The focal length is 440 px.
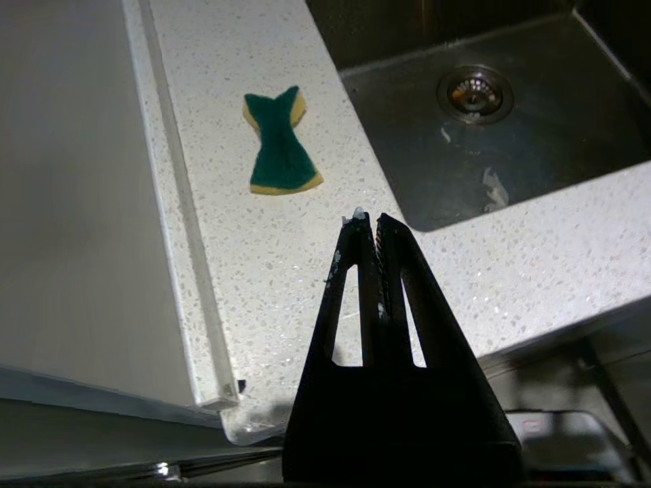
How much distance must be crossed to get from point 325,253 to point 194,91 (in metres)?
0.18

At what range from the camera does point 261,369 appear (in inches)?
10.48

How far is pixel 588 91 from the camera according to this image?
2.153ft

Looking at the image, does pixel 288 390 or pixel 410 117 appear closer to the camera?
pixel 288 390

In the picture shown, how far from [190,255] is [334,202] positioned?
0.11 metres

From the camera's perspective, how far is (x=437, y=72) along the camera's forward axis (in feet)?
2.23

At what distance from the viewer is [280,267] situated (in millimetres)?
296

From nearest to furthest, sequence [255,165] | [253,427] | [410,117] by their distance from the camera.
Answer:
[253,427]
[255,165]
[410,117]

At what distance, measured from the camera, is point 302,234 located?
12.08 inches

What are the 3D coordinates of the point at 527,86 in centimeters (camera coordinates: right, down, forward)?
(30.7, -24.0, 66.4)

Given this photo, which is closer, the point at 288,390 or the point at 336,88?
the point at 288,390

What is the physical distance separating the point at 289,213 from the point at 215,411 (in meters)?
0.14

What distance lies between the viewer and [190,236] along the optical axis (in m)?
0.31

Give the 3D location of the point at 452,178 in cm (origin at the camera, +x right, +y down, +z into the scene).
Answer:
(17.3, -8.9, 59.6)

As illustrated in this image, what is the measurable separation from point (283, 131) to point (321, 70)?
2.80 inches

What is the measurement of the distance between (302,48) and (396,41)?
1.156ft

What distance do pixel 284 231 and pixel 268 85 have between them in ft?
0.44

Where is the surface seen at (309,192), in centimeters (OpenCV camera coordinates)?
(-1.1, -3.8, 32.2)

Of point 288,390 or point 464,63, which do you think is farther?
point 464,63

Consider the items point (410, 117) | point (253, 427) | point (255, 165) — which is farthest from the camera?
point (410, 117)

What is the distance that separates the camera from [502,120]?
0.64 metres

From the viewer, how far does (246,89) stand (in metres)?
0.36

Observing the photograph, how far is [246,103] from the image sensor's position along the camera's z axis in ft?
1.17
